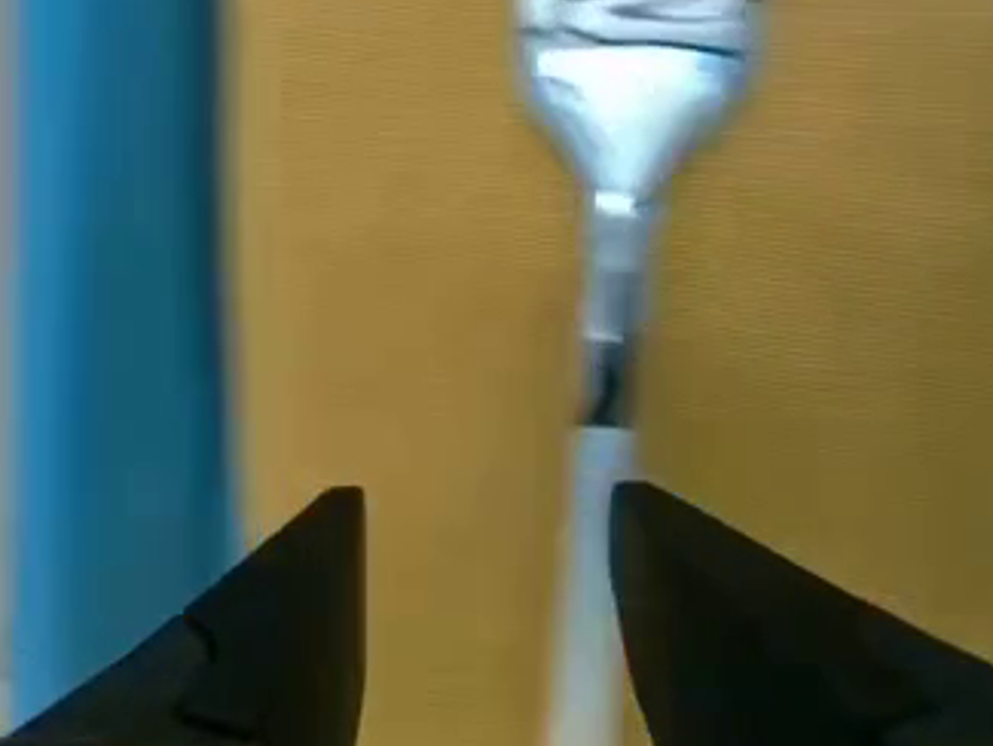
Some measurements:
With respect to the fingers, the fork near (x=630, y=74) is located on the right.
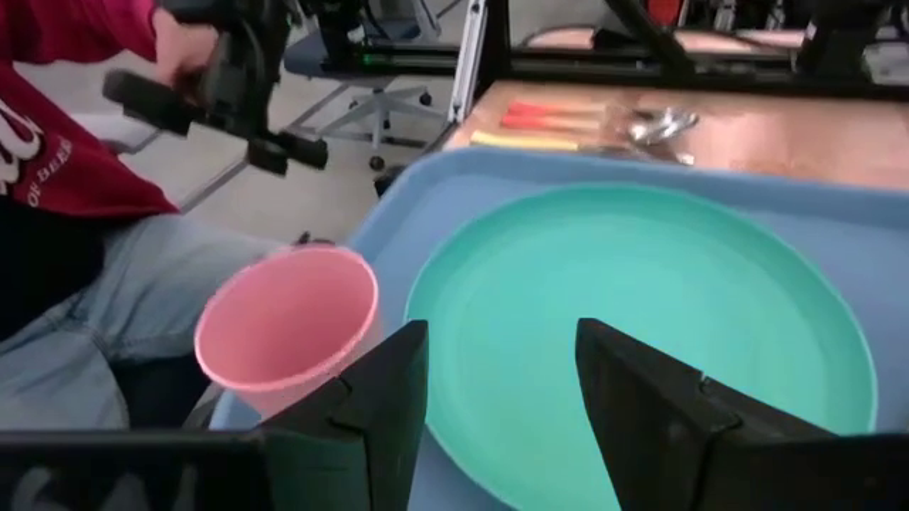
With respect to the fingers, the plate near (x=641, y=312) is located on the right.
